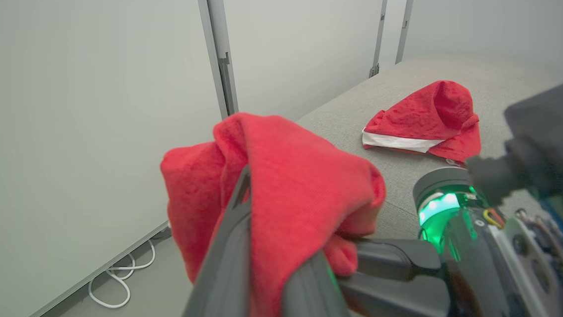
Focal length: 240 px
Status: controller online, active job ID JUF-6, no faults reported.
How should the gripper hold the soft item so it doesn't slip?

Pinch a thick fold firmly.

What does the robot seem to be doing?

It seems to be picking up or moving a piece of red fabric.

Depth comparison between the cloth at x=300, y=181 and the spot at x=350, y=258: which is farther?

the spot at x=350, y=258

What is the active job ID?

The active job ID is JUF-6.

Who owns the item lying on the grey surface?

I can't tell who owns it from the photo.

